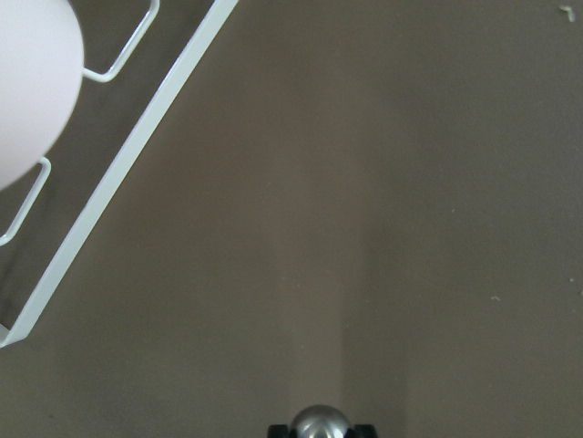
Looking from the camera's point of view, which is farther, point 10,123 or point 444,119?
point 444,119

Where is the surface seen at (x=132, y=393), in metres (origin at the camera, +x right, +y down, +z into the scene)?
(-0.076, 0.082, 0.201)

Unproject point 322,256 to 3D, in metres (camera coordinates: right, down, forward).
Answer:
(0.014, 0.016, 0.190)

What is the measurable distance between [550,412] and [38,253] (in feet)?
0.802

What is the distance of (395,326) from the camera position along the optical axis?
0.187 m

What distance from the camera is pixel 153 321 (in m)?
0.199

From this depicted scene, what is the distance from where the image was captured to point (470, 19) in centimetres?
18.2

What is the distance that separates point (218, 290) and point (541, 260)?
0.142 m

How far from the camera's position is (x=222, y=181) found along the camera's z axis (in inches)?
7.68

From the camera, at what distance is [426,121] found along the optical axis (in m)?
0.185

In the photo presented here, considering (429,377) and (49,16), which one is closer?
(49,16)

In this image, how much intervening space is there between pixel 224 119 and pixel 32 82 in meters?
0.098

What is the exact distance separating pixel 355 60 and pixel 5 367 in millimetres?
223

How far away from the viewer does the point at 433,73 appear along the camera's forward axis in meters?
0.184

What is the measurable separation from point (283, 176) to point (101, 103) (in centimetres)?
9.4

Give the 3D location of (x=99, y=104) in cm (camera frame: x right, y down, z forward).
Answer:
(-9.1, -5.5, 20.1)

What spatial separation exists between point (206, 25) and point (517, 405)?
8.46 inches

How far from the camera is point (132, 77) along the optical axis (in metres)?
0.198

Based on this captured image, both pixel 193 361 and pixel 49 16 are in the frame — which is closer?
pixel 49 16

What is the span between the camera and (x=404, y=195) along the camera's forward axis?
186 millimetres

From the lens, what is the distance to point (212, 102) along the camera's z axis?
195 mm
